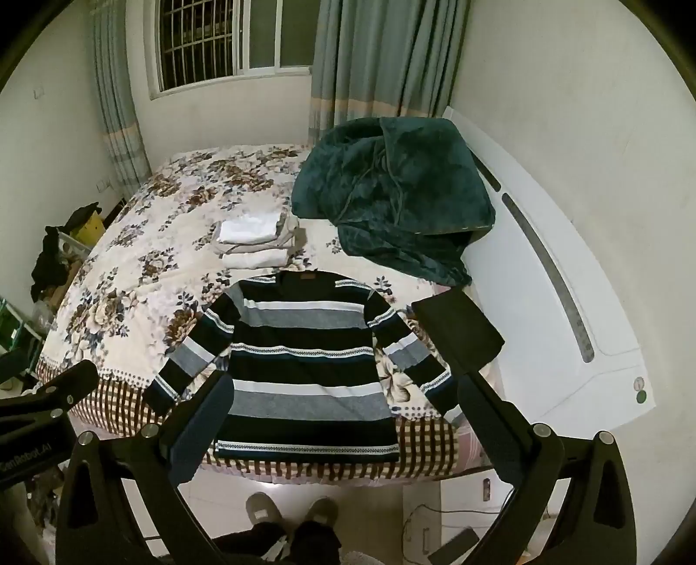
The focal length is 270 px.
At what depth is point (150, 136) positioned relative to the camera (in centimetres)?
147.8

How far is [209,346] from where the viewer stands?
2.068ft

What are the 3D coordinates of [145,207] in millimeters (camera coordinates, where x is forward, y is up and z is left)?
(1047, 451, 1006)

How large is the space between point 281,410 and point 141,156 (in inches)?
89.46

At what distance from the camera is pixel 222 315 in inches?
26.61

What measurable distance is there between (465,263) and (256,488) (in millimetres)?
1275

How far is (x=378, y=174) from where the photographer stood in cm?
97.4

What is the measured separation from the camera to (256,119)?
5.000ft

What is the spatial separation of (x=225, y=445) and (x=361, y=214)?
0.870m

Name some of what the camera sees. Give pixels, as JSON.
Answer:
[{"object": "white headboard", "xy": [566, 304]}]

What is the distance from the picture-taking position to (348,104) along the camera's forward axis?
1418 mm

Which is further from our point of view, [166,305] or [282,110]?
[282,110]

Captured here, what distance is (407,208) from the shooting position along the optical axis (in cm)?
91.4

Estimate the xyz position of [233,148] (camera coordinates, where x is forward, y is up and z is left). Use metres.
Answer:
(1.468, 0.967, 0.717)

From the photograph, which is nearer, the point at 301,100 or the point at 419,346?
the point at 419,346

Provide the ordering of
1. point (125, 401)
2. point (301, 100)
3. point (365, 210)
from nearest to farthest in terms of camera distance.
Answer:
1. point (125, 401)
2. point (365, 210)
3. point (301, 100)

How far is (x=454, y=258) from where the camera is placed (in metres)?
0.898

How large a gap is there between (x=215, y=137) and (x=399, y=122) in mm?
1427
